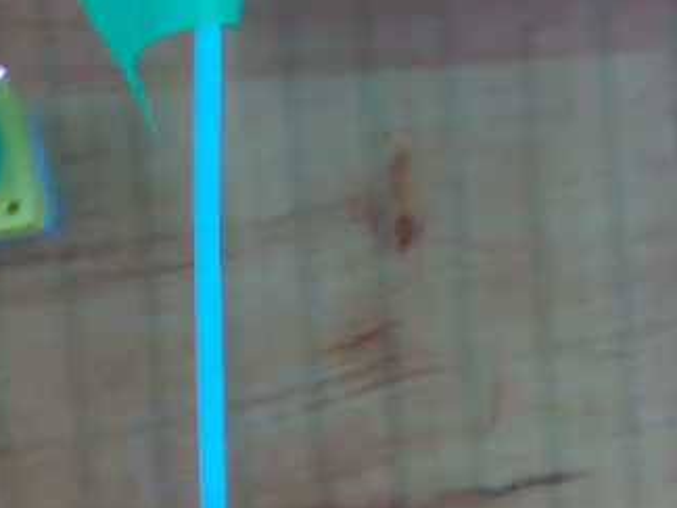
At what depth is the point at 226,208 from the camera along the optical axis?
0.477 metres

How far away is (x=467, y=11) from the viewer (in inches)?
19.57

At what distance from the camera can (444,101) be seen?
1.621 feet

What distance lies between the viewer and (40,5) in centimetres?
46.6

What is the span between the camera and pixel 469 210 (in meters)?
0.495

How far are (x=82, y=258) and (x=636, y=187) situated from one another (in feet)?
0.931

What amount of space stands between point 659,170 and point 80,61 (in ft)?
0.979

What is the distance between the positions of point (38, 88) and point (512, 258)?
0.255 m

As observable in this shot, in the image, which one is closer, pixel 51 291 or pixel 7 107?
pixel 7 107

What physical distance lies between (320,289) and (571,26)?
0.183 m

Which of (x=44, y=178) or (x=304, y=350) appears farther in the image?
(x=304, y=350)

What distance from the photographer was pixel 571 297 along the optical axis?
1.643 ft

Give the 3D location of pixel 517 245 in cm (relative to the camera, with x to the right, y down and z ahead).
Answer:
(9.0, -0.4, 49.8)

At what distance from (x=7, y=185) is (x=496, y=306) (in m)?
0.250

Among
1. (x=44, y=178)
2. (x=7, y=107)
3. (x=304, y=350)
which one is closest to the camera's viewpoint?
(x=7, y=107)

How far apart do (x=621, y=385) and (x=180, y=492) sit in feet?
0.761

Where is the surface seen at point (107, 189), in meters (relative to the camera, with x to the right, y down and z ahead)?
(-0.116, -0.033, 0.468)

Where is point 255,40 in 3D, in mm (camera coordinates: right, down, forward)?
(-42, -108, 482)

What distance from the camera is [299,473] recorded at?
0.479 meters

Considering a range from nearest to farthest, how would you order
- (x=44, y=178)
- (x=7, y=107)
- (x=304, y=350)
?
(x=7, y=107) < (x=44, y=178) < (x=304, y=350)

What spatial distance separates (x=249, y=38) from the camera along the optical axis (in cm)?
48.2

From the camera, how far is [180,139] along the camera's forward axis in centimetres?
47.4
